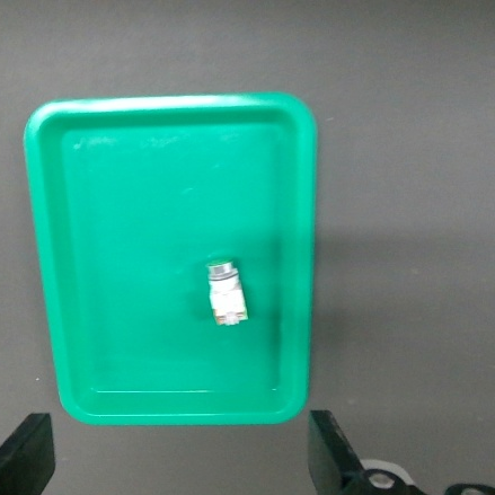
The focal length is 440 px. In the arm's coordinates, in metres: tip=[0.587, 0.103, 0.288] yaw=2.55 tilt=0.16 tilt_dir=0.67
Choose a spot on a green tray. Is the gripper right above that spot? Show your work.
Green tray: pixel (152, 188)
Where the gripper would land: (212, 273)
Error right in the picture ≈ -0.060 m
Error up in the picture ≈ 0.080 m
Picture right, in the arm's axes = (cos(yaw), sin(yaw)) = (cos(2.55), sin(2.55)) = (-0.830, 0.558)
Picture up, in the arm's axes = (-sin(yaw), cos(yaw)) = (-0.558, -0.830)
Move = error right * picture right + error up * picture up = -0.060 * (-0.830, 0.558) + 0.080 * (-0.558, -0.830) = (0.005, -0.100) m
Target = tip + move = (0.587, 0.103) + (0.005, -0.100) = (0.592, 0.003) m
Length of the move = sqrt(0.005^2 + (-0.100)^2) = 0.100 m
Lined up (within 0.02 m)? 0.100 >= 0.02, so no
